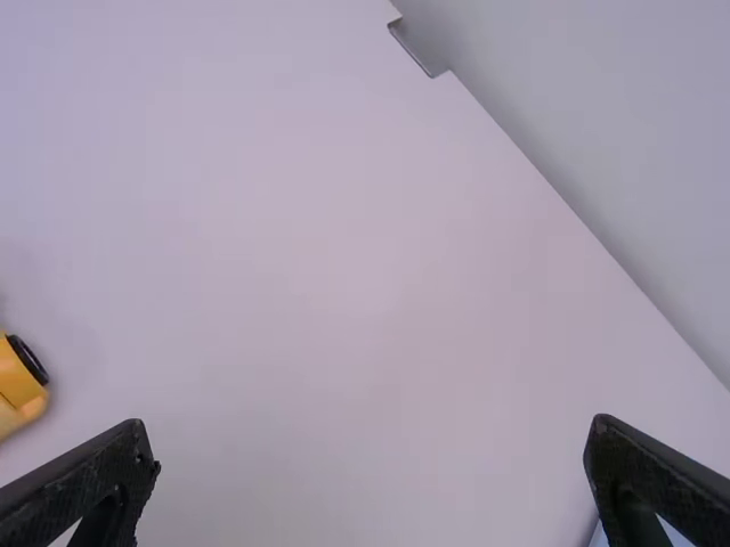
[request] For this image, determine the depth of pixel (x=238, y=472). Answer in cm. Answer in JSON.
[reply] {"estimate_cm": 23.0}
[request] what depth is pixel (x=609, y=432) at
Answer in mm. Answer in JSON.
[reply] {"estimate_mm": 86}
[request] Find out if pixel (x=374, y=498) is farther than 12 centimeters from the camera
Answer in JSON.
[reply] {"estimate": true}
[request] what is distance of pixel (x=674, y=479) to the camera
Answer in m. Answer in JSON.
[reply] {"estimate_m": 0.068}
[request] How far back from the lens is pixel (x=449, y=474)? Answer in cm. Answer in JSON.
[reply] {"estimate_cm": 27.8}
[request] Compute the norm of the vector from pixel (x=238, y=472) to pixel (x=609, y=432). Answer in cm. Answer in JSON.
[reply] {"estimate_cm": 19.7}
